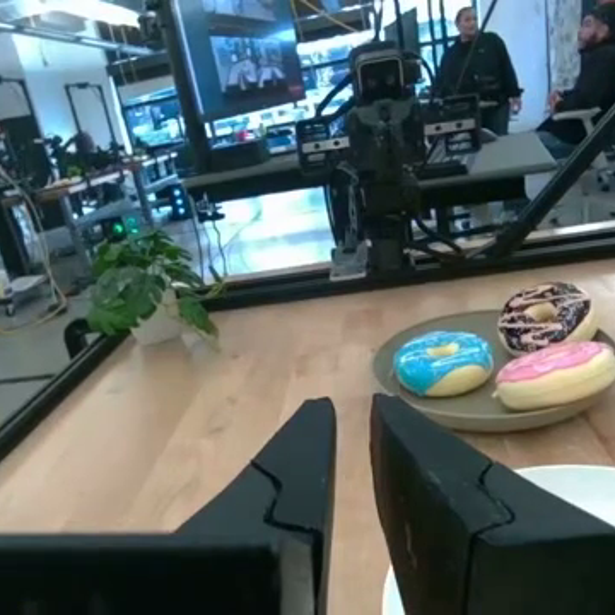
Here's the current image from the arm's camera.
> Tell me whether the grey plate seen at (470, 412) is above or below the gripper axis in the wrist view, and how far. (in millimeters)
158 mm down
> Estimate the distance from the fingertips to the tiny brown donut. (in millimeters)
415 mm
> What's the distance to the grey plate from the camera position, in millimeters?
417 mm
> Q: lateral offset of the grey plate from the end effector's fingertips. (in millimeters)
122 mm right
